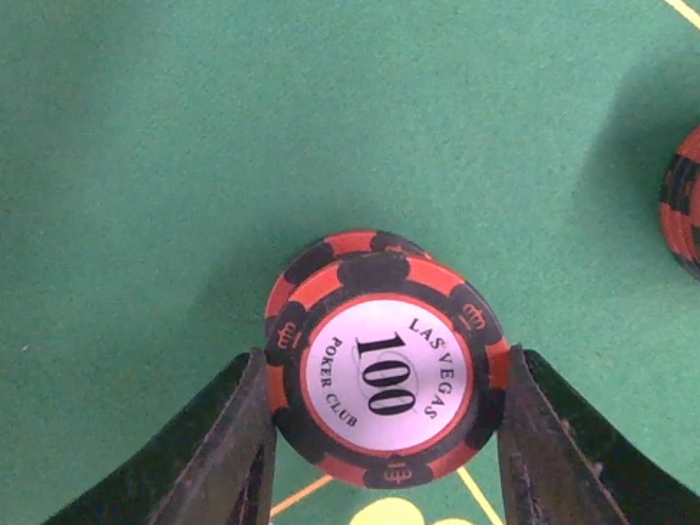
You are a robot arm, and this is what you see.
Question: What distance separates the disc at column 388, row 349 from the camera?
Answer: about 8.9 centimeters

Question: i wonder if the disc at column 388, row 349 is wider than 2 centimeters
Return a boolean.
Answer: true

